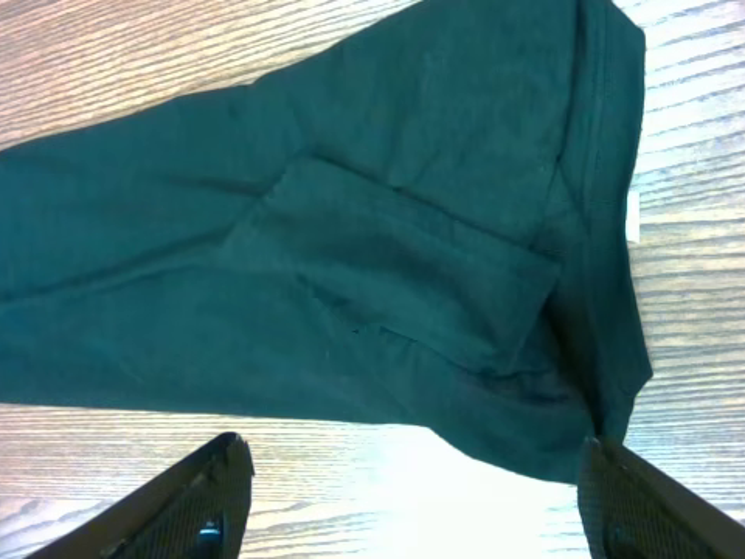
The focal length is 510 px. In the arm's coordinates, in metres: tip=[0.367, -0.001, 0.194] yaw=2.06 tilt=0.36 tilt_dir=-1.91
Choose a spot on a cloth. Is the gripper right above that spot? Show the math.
Cloth: at (315, 246)
Going straight down, the gripper lands at: (500, 284)
Offset right in the picture ≈ -0.107 m
Offset up in the picture ≈ 0.018 m
Picture right, in the arm's axes = (cos(yaw), sin(yaw)) = (cos(2.06), sin(2.06)) = (-0.470, 0.883)
Picture up, in the arm's axes = (-sin(yaw), cos(yaw)) = (-0.883, -0.470)
Move = offset right · picture right + offset up · picture up = -0.107 · (-0.470, 0.883) + 0.018 · (-0.883, -0.470) = (0.034, -0.103) m
Target = tip + move = (0.367, -0.001) + (0.034, -0.103) = (0.401, -0.104) m
Length of the move = √(0.034² + (-0.103)²) = 0.108 m
Lined up (within 0.02 m)? 0.108 ≥ 0.02, so no
